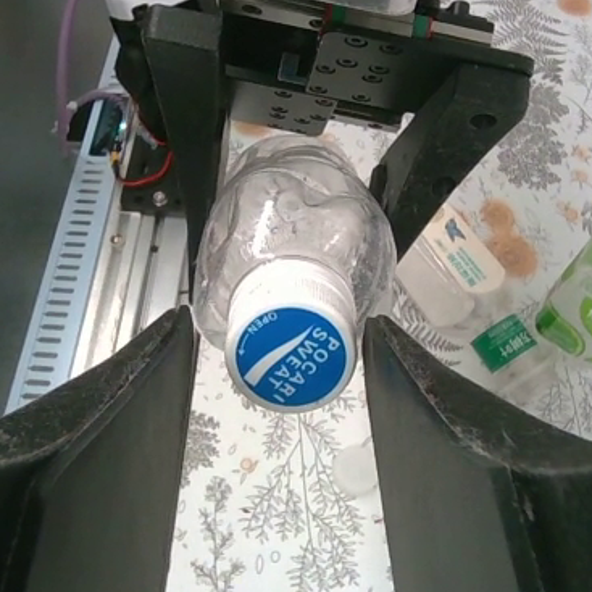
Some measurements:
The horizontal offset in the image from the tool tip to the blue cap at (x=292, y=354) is 0.004 m right.
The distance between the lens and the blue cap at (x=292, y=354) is 0.137 m.
